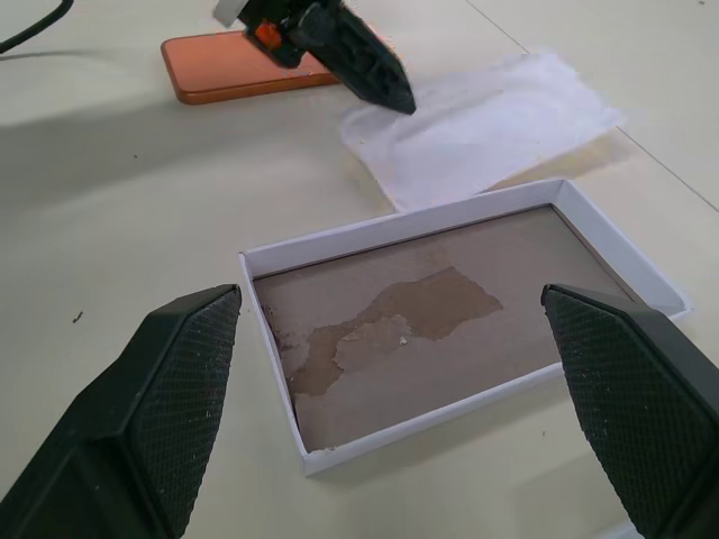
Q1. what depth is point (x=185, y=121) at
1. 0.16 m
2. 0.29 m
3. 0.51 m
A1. 2

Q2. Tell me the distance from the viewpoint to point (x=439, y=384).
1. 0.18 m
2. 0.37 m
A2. 1

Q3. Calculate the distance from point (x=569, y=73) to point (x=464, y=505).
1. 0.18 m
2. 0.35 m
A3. 2

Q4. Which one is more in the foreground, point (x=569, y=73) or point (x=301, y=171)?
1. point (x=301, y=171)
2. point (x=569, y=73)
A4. 1

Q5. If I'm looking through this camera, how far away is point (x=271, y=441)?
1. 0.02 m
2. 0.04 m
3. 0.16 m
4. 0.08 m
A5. 3

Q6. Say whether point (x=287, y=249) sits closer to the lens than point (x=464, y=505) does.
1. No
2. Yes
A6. 1

